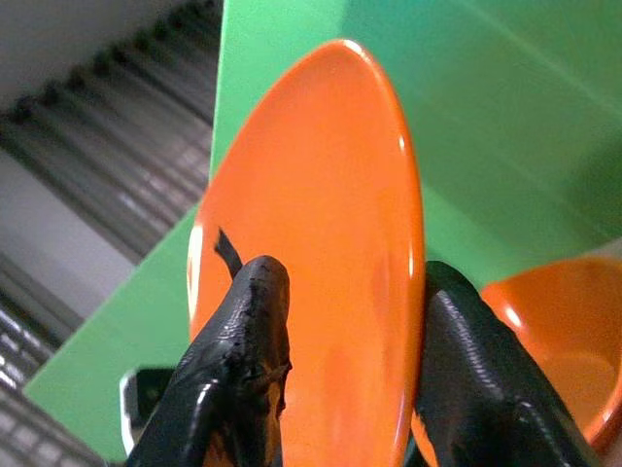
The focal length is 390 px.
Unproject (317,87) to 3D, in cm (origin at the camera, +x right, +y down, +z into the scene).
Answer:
(0.2, -5.3, 14.9)

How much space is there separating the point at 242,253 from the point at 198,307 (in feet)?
0.20

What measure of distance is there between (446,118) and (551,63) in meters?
0.10

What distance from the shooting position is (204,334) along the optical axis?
0.07m

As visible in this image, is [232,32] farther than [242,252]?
Yes

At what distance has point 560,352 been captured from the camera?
0.34 m

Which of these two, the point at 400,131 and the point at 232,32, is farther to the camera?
the point at 232,32

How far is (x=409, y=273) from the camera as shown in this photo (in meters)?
0.08

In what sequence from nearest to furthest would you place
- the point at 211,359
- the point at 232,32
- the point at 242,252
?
the point at 211,359, the point at 242,252, the point at 232,32

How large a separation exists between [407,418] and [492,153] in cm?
34.6

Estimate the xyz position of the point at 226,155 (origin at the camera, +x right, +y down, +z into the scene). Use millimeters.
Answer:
(-49, -42, 228)

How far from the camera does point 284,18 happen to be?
1.316 ft

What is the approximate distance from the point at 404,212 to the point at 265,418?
49mm

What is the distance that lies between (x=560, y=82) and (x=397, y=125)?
0.894ft

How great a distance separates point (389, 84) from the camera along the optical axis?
101 mm

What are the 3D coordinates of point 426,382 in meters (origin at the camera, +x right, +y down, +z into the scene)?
(0.022, 0.029, 0.074)

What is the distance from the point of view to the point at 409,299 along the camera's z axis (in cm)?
7.8

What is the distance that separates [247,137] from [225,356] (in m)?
0.16

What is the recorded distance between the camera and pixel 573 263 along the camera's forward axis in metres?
0.30

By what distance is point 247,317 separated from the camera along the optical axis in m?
0.07

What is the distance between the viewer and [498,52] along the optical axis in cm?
30.4

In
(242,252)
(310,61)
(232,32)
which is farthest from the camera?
(232,32)

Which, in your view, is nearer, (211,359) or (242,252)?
(211,359)
